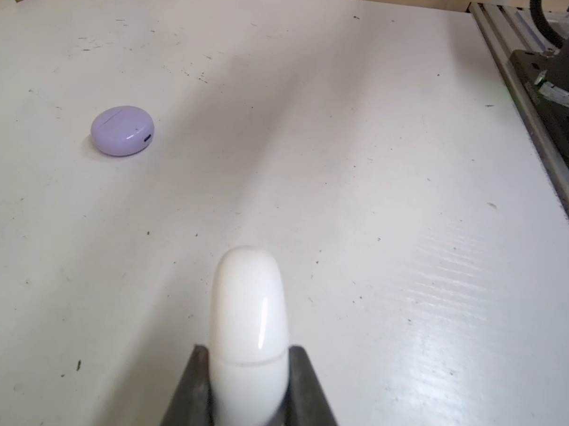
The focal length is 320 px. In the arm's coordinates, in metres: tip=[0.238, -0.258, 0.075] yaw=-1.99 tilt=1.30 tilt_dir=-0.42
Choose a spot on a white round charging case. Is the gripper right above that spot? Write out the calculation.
White round charging case: pixel (248, 333)
Going straight down, the gripper lands at: (248, 366)
Gap right in the image ≈ 0.000 m
Gap up in the image ≈ -0.001 m
Image right, in the arm's axes = (cos(yaw), sin(yaw)) = (cos(-1.99), sin(-1.99)) = (-0.407, -0.913)
Image up, in the arm's axes = (-sin(yaw), cos(yaw)) = (0.913, -0.407)
Move = gap right × image right + gap up × image up = 0.000 × (-0.407, -0.913) + (-0.001) × (0.913, -0.407) = (-0.001, 0.000) m
Goal = tip + move = (0.238, -0.258) + (-0.001, 0.000) = (0.237, -0.258) m
Distance to move = √((-0.001)² + 0.000²) = 0.001 m
Lined up (within 0.02 m)? 0.001 < 0.02, so yes
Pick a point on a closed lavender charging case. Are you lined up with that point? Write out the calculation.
Closed lavender charging case: pixel (122, 130)
Going straight down, the gripper lands at: (248, 366)
Gap right in the image ≈ -0.098 m
Gap up in the image ≈ 0.179 m
Image right, in the arm's axes = (cos(yaw), sin(yaw)) = (cos(-1.99), sin(-1.99)) = (-0.407, -0.913)
Image up, in the arm's axes = (-sin(yaw), cos(yaw)) = (0.913, -0.407)
Move = gap right × image right + gap up × image up = -0.098 × (-0.407, -0.913) + 0.179 × (0.913, -0.407) = (0.203, 0.017) m
Goal = tip + move = (0.238, -0.258) + (0.203, 0.017) = (0.441, -0.241) m
Distance to move = √(0.203² + 0.017²) = 0.204 m
Lined up (within 0.02 m)? 0.204 ≥ 0.02, so no
